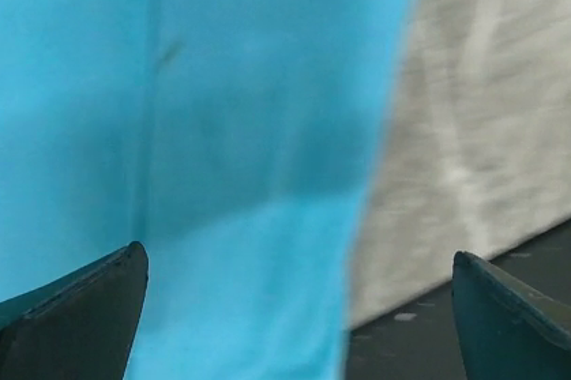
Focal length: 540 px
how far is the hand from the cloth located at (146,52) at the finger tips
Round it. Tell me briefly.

Straight-line range from the fingertips to the cloth: 0.08 m.

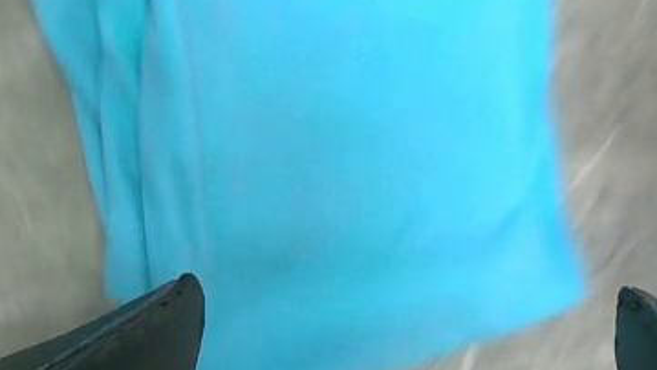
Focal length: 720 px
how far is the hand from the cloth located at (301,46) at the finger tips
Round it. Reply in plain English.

Straight-line range from the fingertips to the cloth located at (301,46): 0.17 m.

